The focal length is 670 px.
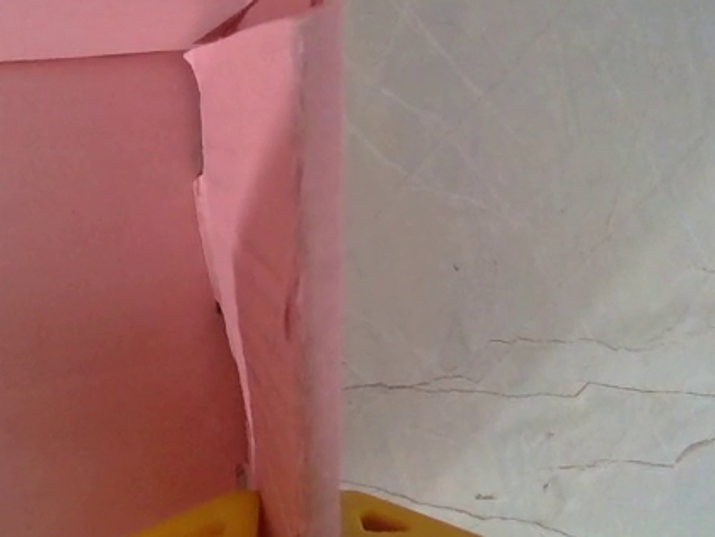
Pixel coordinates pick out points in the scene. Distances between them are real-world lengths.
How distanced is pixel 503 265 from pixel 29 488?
8.2 centimetres

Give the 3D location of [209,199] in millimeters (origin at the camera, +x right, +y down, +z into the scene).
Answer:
(-20, -9, 87)

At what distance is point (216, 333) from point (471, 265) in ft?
0.146

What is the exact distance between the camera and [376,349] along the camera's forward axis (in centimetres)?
10.9

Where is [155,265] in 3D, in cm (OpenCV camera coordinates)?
(-2.8, 0.0, 9.1)

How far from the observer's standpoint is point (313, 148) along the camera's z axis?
0.055 m

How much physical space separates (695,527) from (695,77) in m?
0.098

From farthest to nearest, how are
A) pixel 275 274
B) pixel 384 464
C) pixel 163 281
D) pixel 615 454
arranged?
pixel 615 454
pixel 384 464
pixel 163 281
pixel 275 274

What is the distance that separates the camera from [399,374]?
0.369 feet

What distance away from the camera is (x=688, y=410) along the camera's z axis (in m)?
0.147

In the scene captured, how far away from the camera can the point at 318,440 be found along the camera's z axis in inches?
2.43

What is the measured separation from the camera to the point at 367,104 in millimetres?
100

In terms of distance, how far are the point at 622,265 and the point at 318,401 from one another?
87mm

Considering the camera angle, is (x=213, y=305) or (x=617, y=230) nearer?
(x=213, y=305)

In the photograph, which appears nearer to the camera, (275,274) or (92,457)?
(275,274)

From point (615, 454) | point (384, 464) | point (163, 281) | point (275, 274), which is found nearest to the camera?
point (275, 274)

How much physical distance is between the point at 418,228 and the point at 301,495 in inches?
2.17

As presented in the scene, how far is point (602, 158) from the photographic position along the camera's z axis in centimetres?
12.2

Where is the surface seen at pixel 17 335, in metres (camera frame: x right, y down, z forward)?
(-0.045, 0.009, 0.084)

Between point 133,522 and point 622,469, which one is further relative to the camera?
point 622,469

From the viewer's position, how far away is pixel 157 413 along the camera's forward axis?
9.5cm

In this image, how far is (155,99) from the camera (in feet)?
0.283

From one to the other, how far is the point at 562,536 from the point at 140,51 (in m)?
0.120
